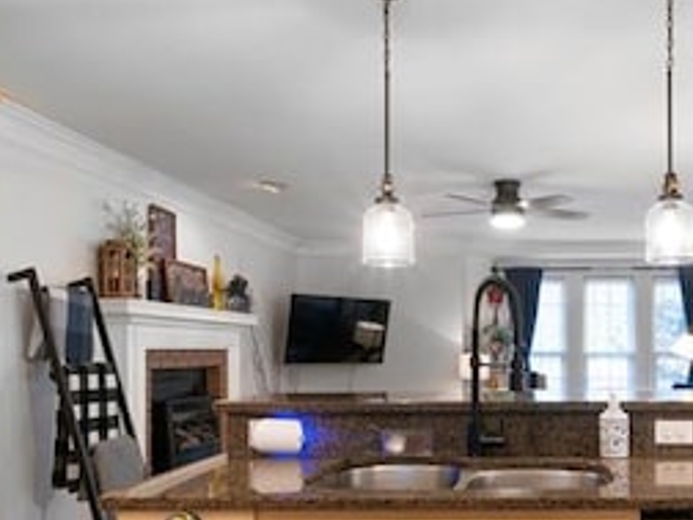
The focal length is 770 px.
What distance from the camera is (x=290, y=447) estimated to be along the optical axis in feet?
7.66

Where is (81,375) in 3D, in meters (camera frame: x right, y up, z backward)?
(-1.26, -0.60, -4.27)

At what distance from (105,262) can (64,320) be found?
0.50m

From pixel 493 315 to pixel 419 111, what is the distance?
4.52 metres

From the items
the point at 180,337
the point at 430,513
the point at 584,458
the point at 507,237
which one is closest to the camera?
the point at 430,513

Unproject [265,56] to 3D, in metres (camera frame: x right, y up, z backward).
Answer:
(-0.26, 0.75, -3.12)

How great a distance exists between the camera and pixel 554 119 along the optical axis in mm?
3617

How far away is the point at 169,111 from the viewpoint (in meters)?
3.94

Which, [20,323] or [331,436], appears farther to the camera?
[20,323]

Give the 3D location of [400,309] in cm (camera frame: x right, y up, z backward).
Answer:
(62, -54, -830)

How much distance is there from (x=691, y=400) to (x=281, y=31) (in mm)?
1856

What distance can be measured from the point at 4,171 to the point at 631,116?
2.96 meters

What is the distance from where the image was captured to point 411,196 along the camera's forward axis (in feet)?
18.3

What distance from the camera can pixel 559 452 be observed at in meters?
2.17

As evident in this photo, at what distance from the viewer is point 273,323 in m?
7.88

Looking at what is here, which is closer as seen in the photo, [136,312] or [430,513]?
[430,513]

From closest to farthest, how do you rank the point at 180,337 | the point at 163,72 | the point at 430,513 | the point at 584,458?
the point at 430,513 → the point at 584,458 → the point at 163,72 → the point at 180,337

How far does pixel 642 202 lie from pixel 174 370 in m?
3.50

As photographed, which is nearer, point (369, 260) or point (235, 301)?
point (369, 260)

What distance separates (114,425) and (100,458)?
20.3 inches

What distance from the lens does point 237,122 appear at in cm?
405

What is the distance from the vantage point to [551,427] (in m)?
2.19

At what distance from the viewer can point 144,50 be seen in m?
3.17
